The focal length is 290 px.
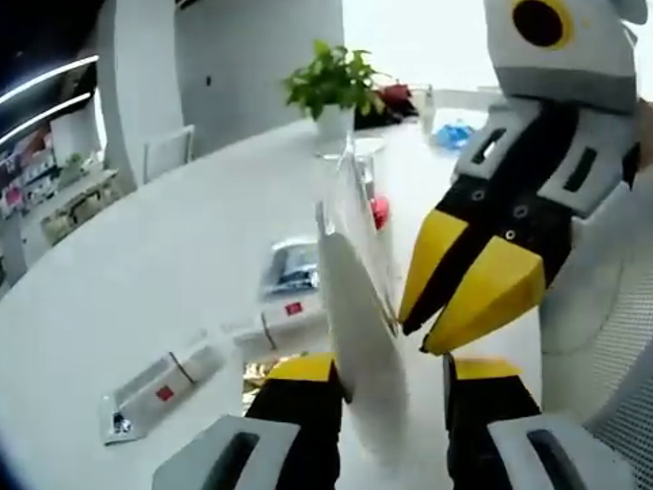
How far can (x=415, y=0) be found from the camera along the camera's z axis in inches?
59.67

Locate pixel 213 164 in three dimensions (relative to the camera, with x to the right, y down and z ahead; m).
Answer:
(-0.412, -0.274, 0.938)

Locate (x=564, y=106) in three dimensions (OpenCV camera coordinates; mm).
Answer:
(106, -64, 86)

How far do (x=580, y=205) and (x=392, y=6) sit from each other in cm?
241.5

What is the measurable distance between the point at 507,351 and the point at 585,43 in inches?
8.90

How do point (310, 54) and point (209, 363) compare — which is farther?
point (310, 54)

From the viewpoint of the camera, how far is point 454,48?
5.274 feet

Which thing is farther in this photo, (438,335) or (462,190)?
(462,190)

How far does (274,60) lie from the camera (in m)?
2.173

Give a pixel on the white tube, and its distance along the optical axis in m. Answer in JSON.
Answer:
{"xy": [363, 303], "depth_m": 0.085}

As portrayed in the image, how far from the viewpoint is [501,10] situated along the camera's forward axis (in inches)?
2.89

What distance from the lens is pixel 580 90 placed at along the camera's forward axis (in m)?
0.070

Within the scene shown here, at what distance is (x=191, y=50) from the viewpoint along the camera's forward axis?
2376 mm

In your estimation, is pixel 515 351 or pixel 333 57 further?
pixel 333 57

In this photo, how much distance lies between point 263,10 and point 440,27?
5.264ft

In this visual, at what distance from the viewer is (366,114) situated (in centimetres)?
103.5

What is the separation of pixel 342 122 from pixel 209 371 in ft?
2.916

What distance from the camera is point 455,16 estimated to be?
1.465 metres
